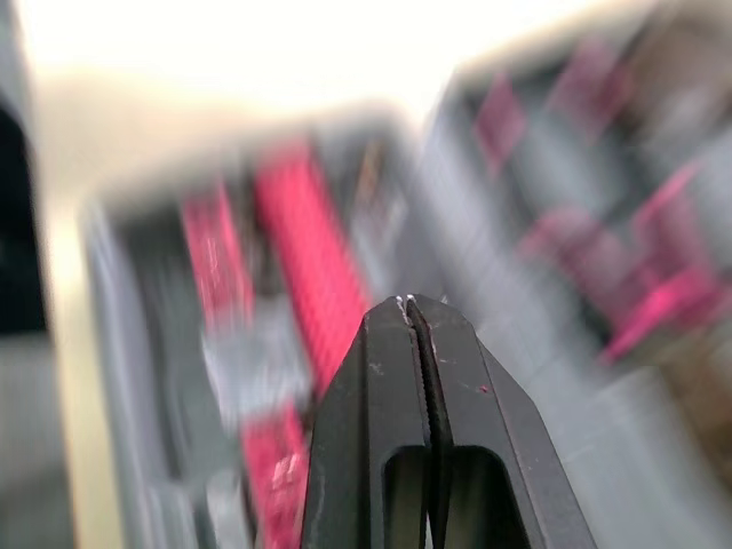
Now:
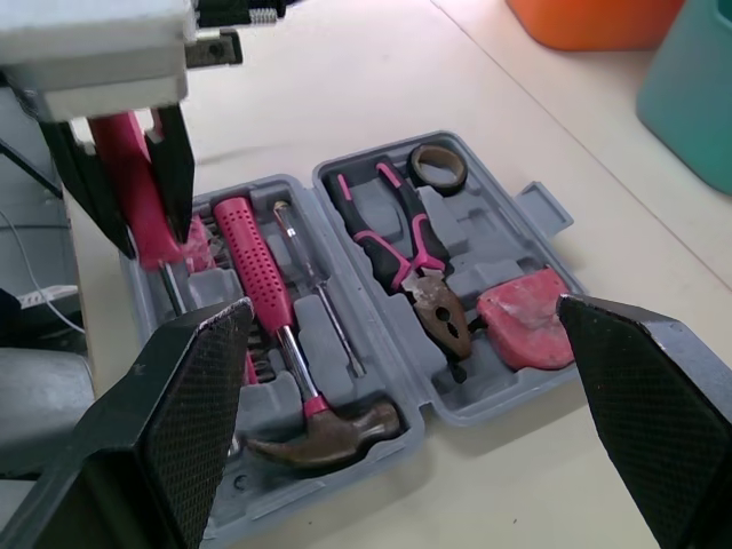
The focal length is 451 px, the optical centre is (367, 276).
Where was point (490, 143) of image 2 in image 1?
out of view
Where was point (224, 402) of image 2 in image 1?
on the gripper
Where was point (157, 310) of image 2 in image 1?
[155, 379]
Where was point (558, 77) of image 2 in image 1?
out of view
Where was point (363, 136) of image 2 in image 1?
[494, 25]
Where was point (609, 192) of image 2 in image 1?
out of view
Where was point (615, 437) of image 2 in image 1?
on the gripper
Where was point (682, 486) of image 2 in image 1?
on the gripper
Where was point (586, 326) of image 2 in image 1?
on the gripper
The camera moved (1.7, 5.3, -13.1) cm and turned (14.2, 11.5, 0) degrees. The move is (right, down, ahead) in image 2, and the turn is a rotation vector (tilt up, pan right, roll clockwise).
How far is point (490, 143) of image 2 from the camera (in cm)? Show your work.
Match in image 1: out of view, so can't triangulate
Estimated depth ≈ 36.5 cm
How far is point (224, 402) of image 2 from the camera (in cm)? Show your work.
Match in image 1: it moves with the camera, so can't triangulate
Estimated depth ≈ 8.2 cm
